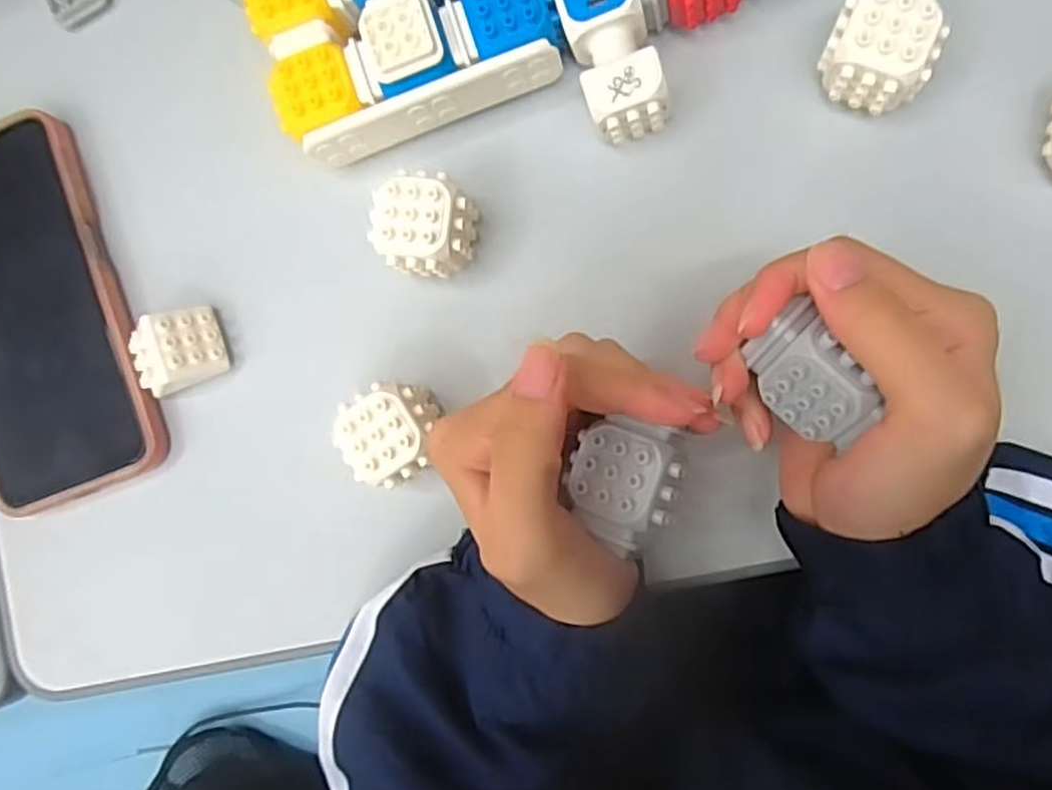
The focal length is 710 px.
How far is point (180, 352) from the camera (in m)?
0.294
